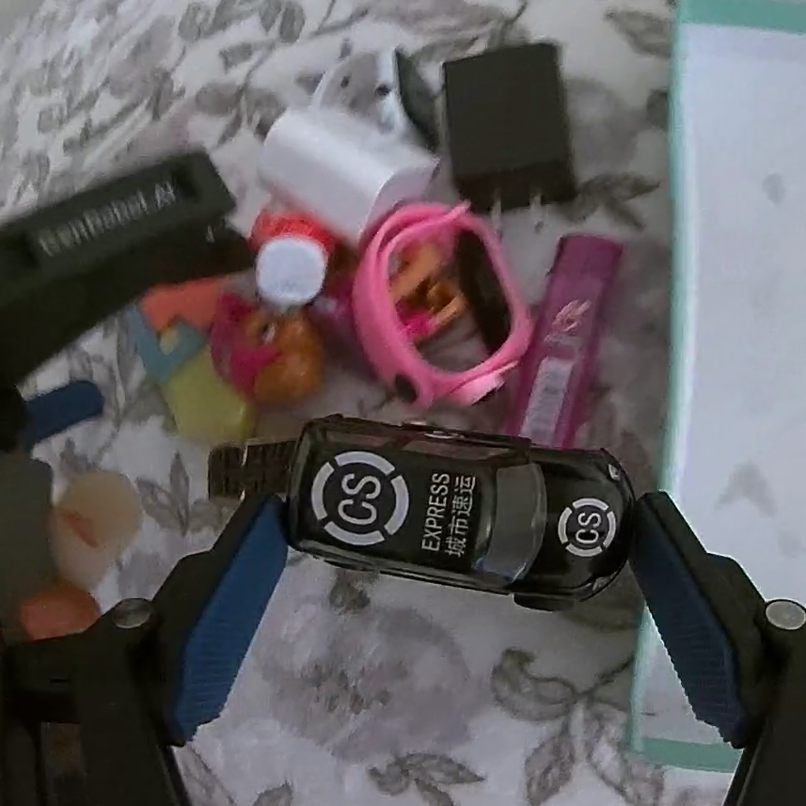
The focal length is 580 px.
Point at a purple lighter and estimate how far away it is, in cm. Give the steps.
Pixel: (553, 378)
Edge pixels: (533, 332), (597, 346)
Apparent size = √((597 − 533)² + (346 − 332)²) = 66 px
Real size ≈ 1.9 cm
Depth = focal length × real size ÷ apparent size = 580 × 1.9 ÷ 66 = 16.7 cm
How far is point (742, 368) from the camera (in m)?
0.155
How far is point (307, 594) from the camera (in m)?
0.175
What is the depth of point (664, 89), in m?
0.195
